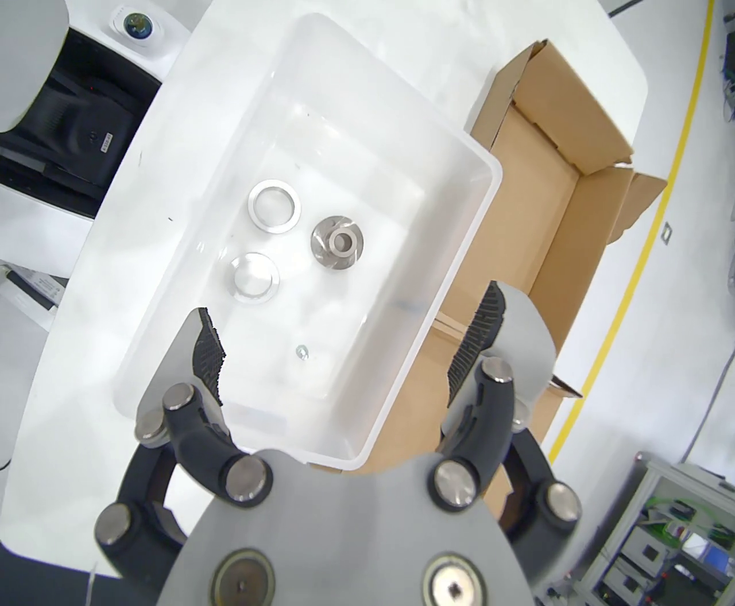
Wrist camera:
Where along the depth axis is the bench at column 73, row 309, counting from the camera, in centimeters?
23.0 cm

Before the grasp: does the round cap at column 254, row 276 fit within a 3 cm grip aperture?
no

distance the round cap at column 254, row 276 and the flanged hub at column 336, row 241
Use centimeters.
8.9 cm

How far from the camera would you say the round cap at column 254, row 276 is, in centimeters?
27.4 cm

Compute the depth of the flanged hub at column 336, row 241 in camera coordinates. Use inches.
11.1 in

